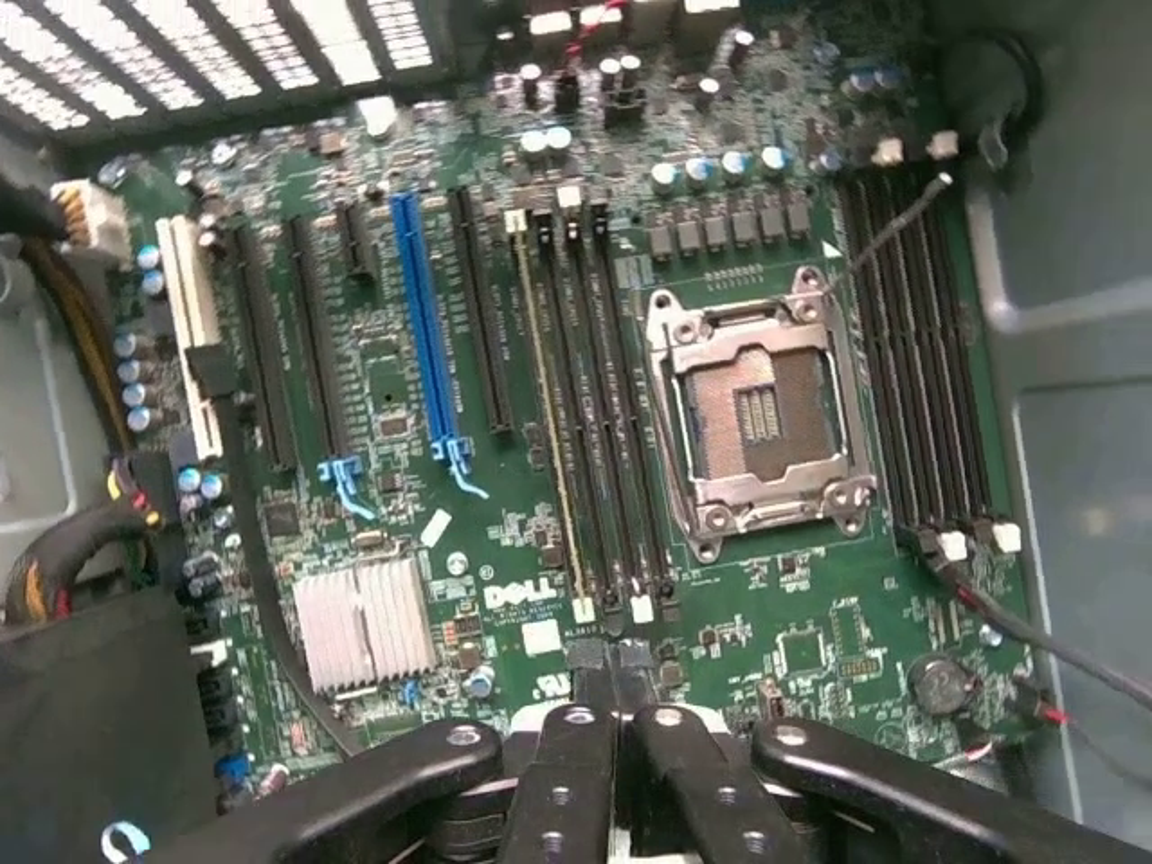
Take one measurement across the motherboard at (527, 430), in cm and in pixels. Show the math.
Real size ≈ 30.4 cm
Edges: (179, 487), (983, 356)
Size in pixels = √((983 - 179)² + (487 - 356)²) = 815 px
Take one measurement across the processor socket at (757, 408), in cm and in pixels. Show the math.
Real size ≈ 8.3 cm
Edges: (739, 303), (778, 525)
Size in pixels = √((778 - 739)² + (525 - 303)²) = 225 px
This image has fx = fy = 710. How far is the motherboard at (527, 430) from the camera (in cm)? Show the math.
Distance = focal length × real size / size in pixels = 710 × 30.4 / 815 = 26.5 cm
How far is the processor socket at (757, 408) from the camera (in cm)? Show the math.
Distance = focal length × real size / size in pixels = 710 × 8.3 / 225 = 26.2 cm
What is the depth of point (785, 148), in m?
0.265
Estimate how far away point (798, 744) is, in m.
0.099
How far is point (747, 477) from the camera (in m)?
0.260
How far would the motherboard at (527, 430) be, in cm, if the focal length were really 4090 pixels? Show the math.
Distance = focal length × real size / size in pixels = 4090 × 30.4 / 815 = 152.6 cm
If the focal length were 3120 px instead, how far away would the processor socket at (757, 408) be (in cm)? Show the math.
Distance = focal length × real size / size in pixels = 3120 × 8.3 / 225 = 115.1 cm
